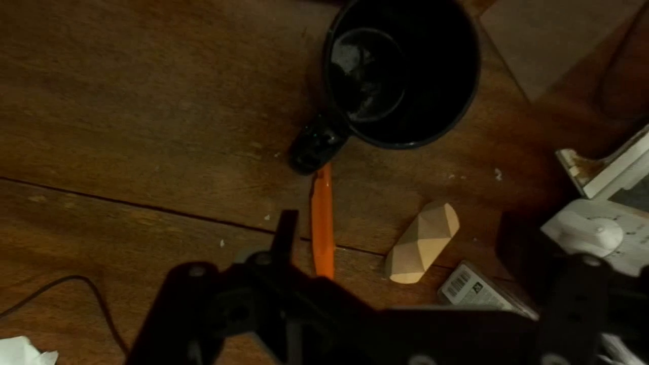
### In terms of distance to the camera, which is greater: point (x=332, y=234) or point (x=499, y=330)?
point (x=332, y=234)

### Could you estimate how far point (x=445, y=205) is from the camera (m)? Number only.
0.283

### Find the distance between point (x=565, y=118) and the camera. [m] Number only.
0.308

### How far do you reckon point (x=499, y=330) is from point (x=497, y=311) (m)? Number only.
0.008

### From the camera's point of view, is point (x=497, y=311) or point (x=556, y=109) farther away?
point (x=556, y=109)

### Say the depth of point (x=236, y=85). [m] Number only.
0.263

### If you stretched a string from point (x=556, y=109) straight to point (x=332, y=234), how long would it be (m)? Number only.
0.210

